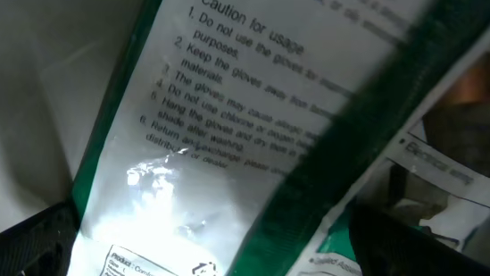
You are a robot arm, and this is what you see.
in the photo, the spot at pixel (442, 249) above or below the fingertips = Below.
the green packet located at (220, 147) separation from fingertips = 1.1in.
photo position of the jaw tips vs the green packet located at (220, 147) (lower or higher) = Lower.
